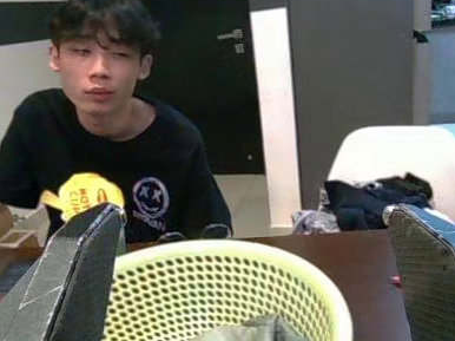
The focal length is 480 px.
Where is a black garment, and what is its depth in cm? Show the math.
Location: (163, 176)
Edge pixels: (7, 130), (220, 195)
Span in pixels = √((220 - 7)² + (195 - 130)²) = 223 px
Actual span ≈ 45.3 cm
Depth = focal length · actual span / span in pixels = 480 · 45.3 / 223 = 97.5 cm
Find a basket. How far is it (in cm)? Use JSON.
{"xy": [178, 290], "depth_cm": 56.3}
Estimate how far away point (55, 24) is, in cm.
78.1
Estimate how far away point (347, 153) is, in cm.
116.4
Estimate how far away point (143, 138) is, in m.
0.946
